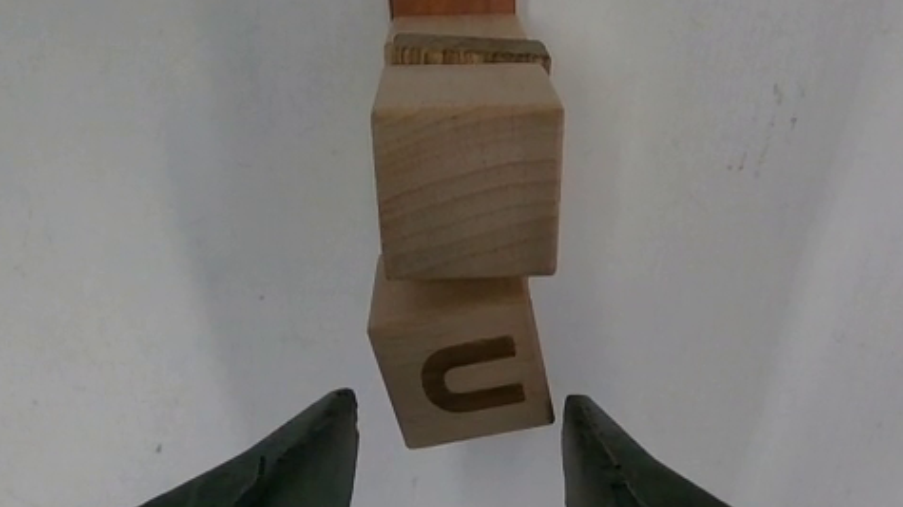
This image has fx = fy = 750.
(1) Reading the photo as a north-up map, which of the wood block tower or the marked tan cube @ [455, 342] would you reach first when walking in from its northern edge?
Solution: The wood block tower.
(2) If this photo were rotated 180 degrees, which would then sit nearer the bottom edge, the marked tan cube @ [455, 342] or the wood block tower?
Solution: The wood block tower.
